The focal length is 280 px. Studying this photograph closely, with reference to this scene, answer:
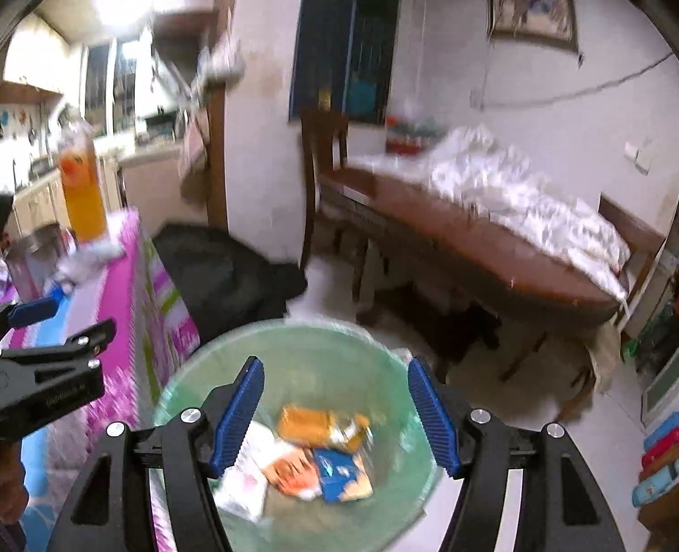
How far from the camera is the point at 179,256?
122.6 cm

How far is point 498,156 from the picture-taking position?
1205mm

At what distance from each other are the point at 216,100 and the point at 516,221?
4.487 ft

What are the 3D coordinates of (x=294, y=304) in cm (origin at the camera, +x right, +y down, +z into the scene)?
(-24.3, 15.2, 147.8)

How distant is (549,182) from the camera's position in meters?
1.02

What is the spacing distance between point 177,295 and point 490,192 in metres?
0.98

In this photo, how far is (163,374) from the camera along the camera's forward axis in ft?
1.32

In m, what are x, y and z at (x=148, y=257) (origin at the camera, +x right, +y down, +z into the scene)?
(-0.491, -0.055, 0.593)

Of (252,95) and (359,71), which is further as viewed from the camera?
(359,71)

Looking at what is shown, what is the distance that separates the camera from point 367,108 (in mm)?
1714

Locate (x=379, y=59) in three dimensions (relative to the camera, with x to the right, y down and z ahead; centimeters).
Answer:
(29.2, -156.8, 153.7)

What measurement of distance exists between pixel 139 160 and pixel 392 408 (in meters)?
1.68

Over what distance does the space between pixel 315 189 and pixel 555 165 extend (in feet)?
4.53

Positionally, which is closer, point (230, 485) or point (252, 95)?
point (230, 485)

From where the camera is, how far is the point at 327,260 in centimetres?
190.6

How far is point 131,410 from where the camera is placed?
17.3 centimetres

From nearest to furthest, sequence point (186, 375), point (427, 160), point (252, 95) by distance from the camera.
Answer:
1. point (186, 375)
2. point (252, 95)
3. point (427, 160)

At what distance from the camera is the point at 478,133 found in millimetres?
1355

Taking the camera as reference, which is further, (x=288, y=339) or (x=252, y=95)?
(x=252, y=95)

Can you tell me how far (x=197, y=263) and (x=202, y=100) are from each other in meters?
0.88

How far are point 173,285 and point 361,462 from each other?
0.72 metres

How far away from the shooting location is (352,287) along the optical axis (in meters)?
1.66

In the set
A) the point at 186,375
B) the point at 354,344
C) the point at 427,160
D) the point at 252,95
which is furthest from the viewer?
the point at 427,160
